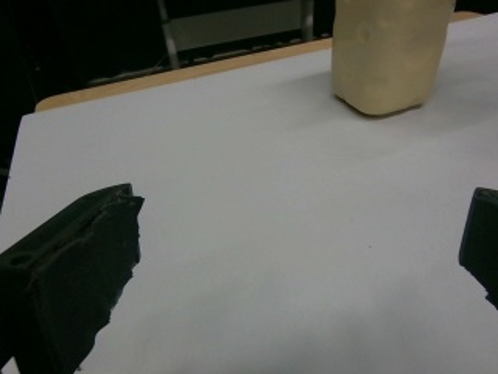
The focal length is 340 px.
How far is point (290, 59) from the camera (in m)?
0.47
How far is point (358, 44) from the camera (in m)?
0.30
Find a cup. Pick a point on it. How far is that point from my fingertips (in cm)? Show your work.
Where the fingertips would meet: at (296, 209), depth ≈ 11.4 cm
Cup: at (388, 55), depth ≈ 28.9 cm
Ahead = object depth − fingertip depth = 28.9 − 11.4 = 17.5 cm
Right of the fingertips ≈ 9.4 cm
Down from the fingertips ≈ -12.1 cm
Straight-line distance = √(ahead² + right² + down²) = √(17.5² + 9.4² + (-12.1)²) = 23.3 cm
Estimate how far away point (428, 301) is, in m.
0.18
